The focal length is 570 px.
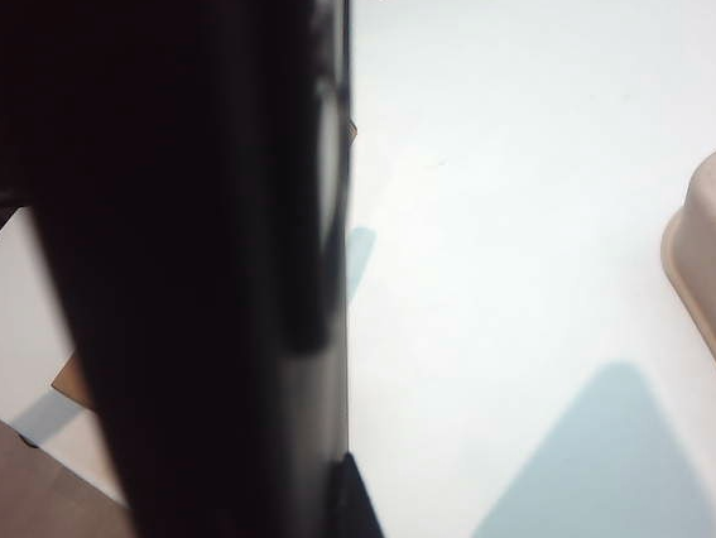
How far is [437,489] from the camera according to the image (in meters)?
0.281

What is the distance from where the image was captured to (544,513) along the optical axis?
0.819 feet

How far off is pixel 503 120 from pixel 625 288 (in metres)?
0.170

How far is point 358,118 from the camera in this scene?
515 millimetres

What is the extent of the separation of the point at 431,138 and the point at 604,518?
0.291 m

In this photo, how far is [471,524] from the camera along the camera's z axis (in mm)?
264

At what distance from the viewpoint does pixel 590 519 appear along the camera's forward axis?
9.41 inches

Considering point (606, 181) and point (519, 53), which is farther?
point (519, 53)

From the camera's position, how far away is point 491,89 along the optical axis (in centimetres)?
43.6

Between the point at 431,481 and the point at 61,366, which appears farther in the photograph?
the point at 61,366

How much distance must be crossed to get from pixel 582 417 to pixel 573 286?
0.072 metres

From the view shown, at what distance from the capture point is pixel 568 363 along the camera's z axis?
0.281 m

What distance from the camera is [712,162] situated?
0.245m

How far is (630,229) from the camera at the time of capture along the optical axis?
0.999 feet

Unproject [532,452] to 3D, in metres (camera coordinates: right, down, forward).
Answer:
(0.080, 0.085, 0.267)

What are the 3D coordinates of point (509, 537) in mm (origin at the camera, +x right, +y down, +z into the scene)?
(66, 116, 252)

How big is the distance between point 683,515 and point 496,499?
75mm

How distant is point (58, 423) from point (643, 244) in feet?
1.526

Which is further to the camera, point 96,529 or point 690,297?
point 96,529

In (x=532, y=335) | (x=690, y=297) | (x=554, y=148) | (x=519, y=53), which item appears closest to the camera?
(x=690, y=297)

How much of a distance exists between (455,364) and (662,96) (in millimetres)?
205

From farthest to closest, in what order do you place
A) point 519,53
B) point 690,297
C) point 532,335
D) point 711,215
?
point 519,53, point 532,335, point 690,297, point 711,215

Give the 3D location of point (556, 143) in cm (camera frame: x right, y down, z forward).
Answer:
(12.8, -8.1, 36.8)
